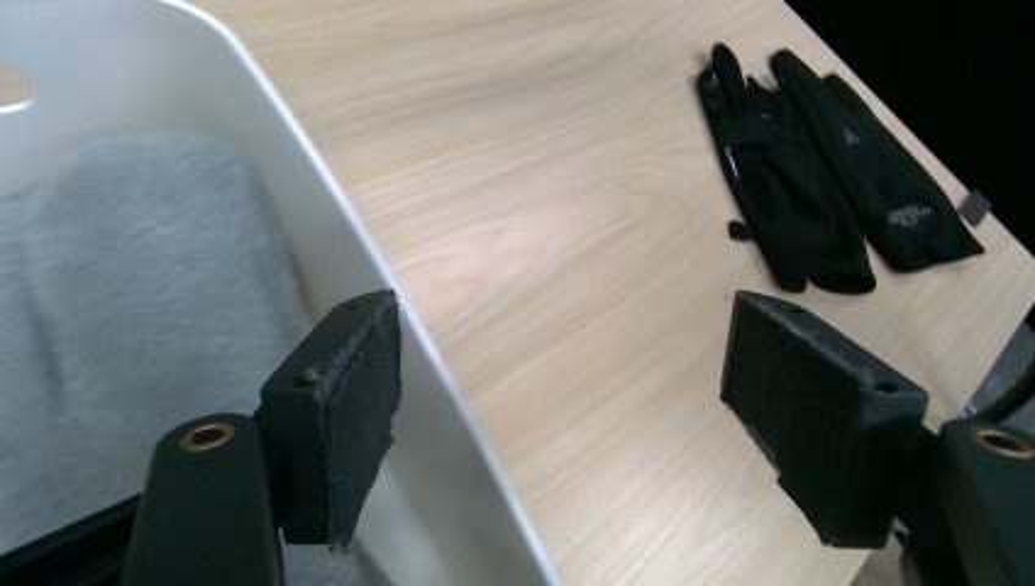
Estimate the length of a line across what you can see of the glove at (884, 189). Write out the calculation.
Real size ≈ 21.3 cm
Edge pixels: (777, 55), (943, 263)
Size in pixels = √((943 - 777)² + (263 - 55)²) = 266 px
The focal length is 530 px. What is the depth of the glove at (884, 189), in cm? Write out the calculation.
Depth = focal length · real size / size in pixels = 530 · 21.3 / 266 = 42.4 cm
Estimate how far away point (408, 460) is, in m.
0.202
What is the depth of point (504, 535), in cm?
15.3
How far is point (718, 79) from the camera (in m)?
0.409
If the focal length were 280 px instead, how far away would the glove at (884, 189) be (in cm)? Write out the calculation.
Depth = focal length · real size / size in pixels = 280 · 21.3 / 266 = 22.4 cm
